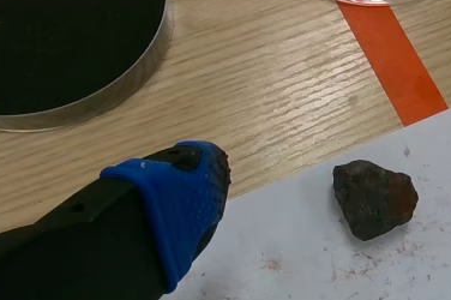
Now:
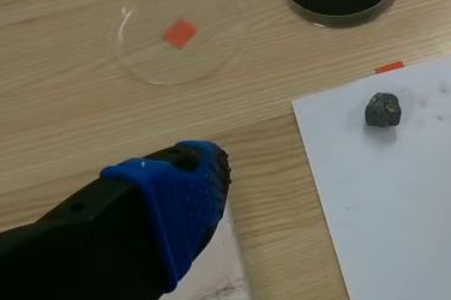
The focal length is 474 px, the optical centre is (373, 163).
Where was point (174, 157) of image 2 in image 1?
on the gripper
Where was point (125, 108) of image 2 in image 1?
out of view
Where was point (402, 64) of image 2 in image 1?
hidden
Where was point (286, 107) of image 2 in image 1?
out of view
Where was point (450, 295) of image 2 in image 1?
out of view
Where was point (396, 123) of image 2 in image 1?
out of view
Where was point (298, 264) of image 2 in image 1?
out of view
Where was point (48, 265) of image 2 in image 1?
on the gripper
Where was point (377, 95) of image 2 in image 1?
out of view
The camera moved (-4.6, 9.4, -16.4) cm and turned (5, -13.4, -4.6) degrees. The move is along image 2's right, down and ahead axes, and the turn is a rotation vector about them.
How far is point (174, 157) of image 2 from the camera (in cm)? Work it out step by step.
Match in image 1: it moves with the camera, so can't triangulate
Estimated depth ≈ 9.4 cm
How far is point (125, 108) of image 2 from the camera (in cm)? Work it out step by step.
Match in image 1: out of view, so can't triangulate
Estimated depth ≈ 31.6 cm
